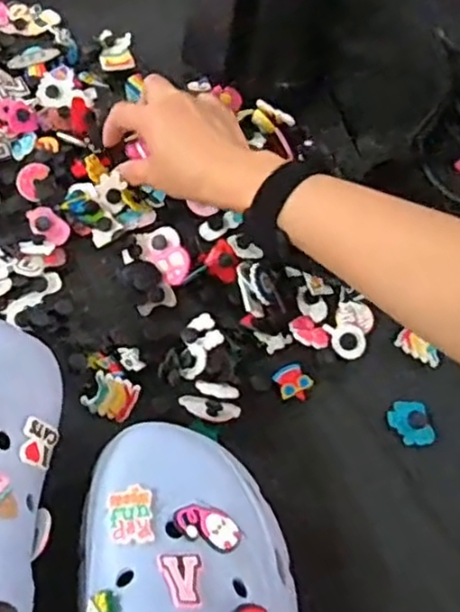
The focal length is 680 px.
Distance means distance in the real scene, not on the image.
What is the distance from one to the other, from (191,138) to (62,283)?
13.5cm

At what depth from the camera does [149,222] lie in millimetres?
504

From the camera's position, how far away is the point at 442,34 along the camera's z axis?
531mm

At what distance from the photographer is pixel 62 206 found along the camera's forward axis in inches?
18.83

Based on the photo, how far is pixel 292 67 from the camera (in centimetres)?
53.0

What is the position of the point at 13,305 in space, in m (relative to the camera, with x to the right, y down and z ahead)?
(-0.148, -0.001, 0.449)

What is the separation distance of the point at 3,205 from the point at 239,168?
187mm

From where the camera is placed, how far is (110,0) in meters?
0.633

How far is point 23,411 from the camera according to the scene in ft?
1.102

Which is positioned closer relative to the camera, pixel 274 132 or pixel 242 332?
pixel 242 332

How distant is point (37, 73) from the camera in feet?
1.794

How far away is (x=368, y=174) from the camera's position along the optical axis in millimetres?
539

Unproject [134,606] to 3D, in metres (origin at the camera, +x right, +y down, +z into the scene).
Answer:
(-0.042, 0.128, 0.297)

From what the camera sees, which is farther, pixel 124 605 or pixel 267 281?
pixel 267 281

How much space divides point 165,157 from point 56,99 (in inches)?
6.01

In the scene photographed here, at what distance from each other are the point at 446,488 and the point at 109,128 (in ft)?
1.085

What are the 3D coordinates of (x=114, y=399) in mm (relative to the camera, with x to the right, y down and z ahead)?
(-74, 58, 426)

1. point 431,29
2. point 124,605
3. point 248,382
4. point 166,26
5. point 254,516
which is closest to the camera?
point 124,605

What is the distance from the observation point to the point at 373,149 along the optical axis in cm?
54.0

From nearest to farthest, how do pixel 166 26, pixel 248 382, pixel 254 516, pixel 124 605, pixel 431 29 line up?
pixel 124 605 → pixel 254 516 → pixel 248 382 → pixel 431 29 → pixel 166 26

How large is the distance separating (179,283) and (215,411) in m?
0.097

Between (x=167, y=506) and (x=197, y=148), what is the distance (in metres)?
0.224

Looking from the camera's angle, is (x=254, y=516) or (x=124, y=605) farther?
(x=254, y=516)
